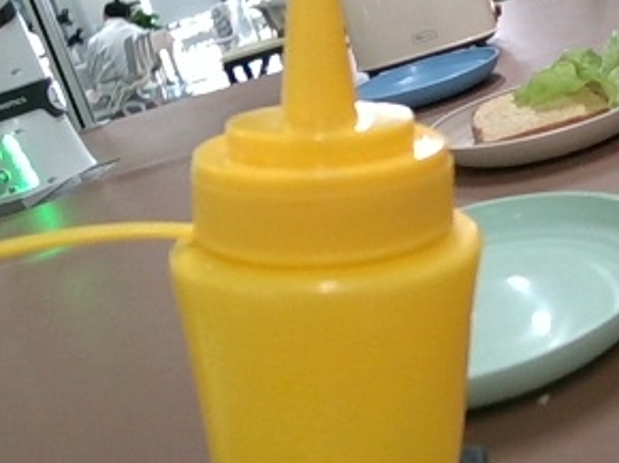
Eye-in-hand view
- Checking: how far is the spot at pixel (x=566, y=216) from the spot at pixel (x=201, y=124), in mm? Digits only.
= 1005
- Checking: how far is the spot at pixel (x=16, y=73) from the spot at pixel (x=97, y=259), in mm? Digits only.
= 526
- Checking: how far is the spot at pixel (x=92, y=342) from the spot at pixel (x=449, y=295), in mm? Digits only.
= 491
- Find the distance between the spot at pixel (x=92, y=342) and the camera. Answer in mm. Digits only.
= 566
